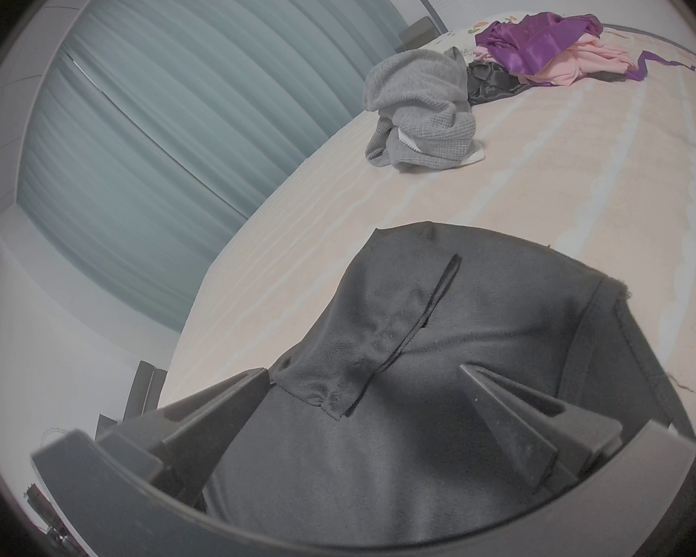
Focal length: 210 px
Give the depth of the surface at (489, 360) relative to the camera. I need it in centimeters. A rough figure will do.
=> Somewhere near 8 centimeters.
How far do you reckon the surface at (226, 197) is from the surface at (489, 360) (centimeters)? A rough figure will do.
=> About 157 centimeters apart.
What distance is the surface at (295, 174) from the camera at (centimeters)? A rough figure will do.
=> Roughly 83 centimeters from the viewpoint.
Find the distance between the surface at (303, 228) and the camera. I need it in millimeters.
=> Roughly 358 millimeters.
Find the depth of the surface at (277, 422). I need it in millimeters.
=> That's 152 millimeters.
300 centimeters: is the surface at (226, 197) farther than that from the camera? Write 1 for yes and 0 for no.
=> 0
